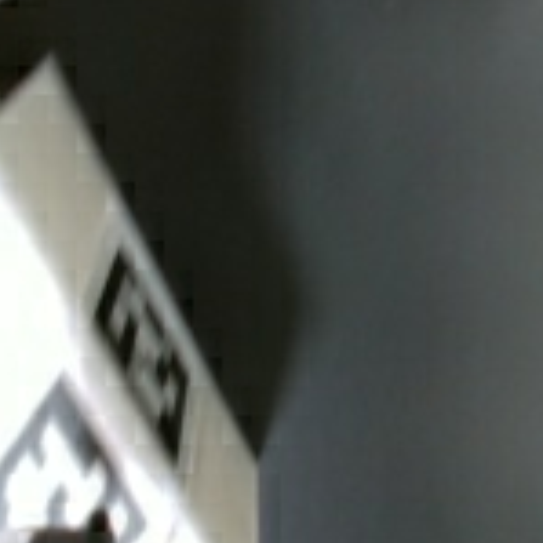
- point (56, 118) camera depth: 4.1 in
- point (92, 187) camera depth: 4.2 in
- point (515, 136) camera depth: 4.6 in
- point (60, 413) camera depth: 3.5 in
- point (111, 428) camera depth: 3.5 in
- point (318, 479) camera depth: 5.2 in
